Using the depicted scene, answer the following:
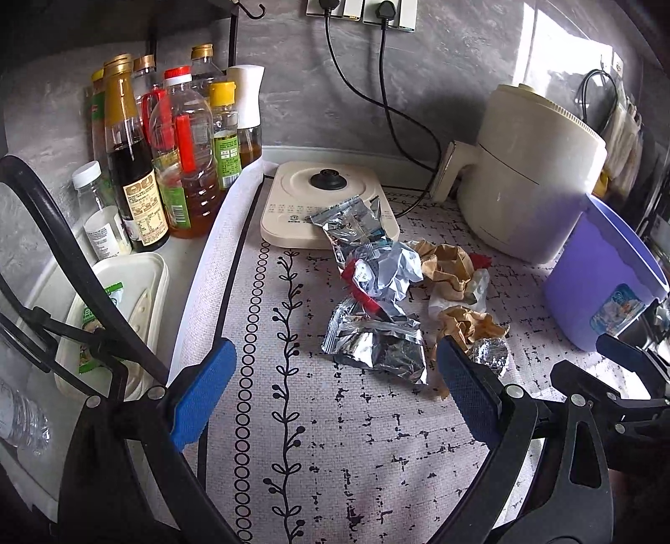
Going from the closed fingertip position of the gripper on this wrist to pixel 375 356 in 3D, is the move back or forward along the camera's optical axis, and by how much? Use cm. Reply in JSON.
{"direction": "forward", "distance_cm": 7.0}

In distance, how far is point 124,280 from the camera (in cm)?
21.7

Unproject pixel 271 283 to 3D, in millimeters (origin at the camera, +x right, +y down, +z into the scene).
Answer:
(-65, 16, 265)

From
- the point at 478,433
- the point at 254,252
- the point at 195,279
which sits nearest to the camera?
the point at 478,433

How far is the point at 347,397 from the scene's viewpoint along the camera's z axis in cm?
18.8

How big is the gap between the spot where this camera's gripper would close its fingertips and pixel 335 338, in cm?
7.7

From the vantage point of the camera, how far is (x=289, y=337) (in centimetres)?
22.2

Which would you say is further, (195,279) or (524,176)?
(524,176)

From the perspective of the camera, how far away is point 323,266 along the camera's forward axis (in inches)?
11.46

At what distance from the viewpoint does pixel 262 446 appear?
150 mm

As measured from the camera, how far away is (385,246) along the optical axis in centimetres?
24.2

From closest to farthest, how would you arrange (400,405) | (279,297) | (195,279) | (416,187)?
(400,405) → (195,279) → (279,297) → (416,187)

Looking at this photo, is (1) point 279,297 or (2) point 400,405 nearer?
(2) point 400,405

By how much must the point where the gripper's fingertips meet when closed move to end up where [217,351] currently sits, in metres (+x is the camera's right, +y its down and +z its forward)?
(-0.049, 0.000, -0.034)

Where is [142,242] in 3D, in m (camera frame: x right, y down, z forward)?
(-0.242, -0.032, 0.259)

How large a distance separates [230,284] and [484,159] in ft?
1.287

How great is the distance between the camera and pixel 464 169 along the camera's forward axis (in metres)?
0.400

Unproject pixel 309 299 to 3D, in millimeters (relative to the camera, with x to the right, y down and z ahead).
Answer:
(-25, 31, 256)

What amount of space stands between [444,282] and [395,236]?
0.085 meters

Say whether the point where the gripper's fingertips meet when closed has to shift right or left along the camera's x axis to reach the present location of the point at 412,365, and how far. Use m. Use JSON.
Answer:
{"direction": "right", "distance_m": 0.064}

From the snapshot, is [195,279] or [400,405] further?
[195,279]

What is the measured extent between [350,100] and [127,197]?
14.52 inches

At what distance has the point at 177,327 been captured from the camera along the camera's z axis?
21.0cm

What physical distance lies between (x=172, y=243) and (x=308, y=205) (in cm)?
19.0

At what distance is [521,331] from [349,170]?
1.200 ft

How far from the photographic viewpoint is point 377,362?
0.201 meters

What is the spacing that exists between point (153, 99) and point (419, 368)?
44.4 centimetres
